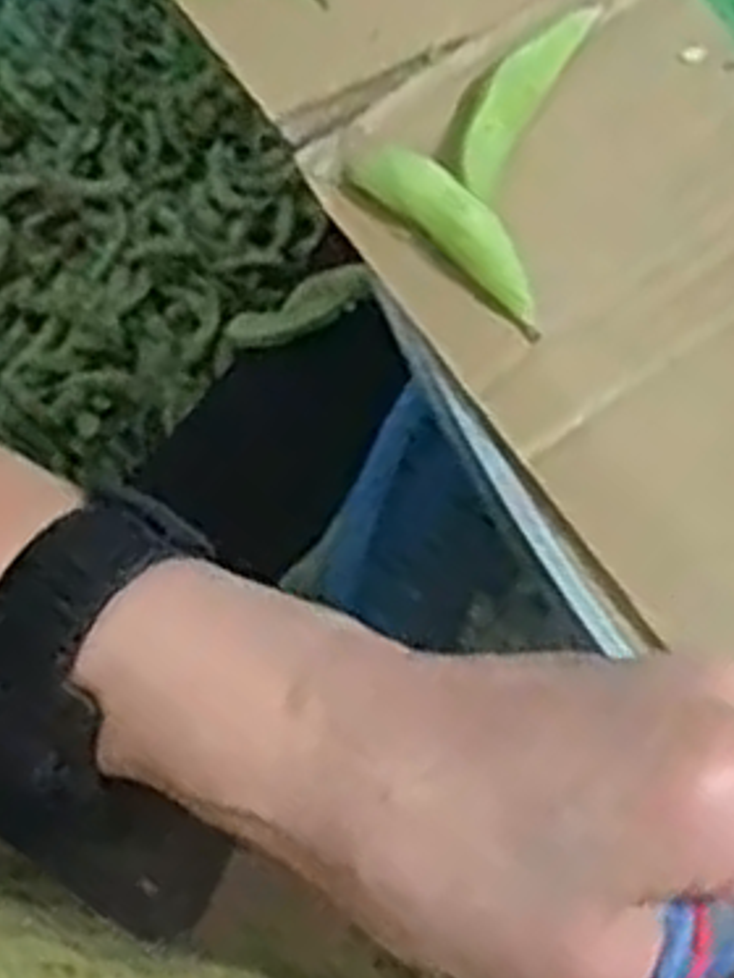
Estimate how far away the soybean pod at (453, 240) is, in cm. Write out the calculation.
Edge pixels: (347, 167), (538, 331)
Actual span: about 6.2 cm
Span in the image = sqrt((538 - 347)^2 + (331 - 167)^2) = 252 px
Focal length: about 1620 px
Depth = focal length * actual span / span in the image = 1620 * 6.2 / 252 = 39.9 cm
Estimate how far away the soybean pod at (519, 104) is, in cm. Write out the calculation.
Edge pixels: (595, 4), (480, 201)
Actual span: about 5.7 cm
Span in the image = sqrt((595 - 480)^2 + (201 - 4)^2) = 228 px
Depth = focal length * actual span / span in the image = 1620 * 5.7 / 228 = 40.5 cm
